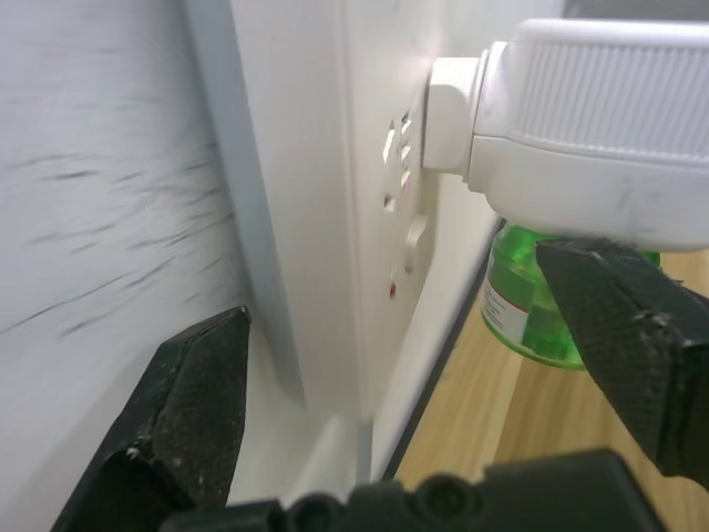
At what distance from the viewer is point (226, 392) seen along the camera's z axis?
84mm

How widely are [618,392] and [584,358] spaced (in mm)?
11

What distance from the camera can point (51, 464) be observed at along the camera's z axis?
8.0cm

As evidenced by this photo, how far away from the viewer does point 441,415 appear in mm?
329

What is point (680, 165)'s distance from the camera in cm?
8.1

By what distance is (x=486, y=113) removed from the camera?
97mm

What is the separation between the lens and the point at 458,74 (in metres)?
0.10

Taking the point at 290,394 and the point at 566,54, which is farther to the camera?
the point at 290,394

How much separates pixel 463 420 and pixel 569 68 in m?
0.29

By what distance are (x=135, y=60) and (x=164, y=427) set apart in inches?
2.29

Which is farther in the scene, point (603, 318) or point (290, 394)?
point (290, 394)

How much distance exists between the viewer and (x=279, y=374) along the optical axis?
121 mm

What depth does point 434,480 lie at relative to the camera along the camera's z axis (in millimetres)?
55

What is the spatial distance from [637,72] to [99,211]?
98 millimetres

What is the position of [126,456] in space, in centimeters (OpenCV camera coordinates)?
(-3.2, 2.7, 6.0)

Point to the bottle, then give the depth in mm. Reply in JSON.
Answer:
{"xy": [521, 309], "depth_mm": 125}

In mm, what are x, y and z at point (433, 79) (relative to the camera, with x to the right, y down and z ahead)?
(18, -43, 101)

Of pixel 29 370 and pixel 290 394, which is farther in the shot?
pixel 290 394
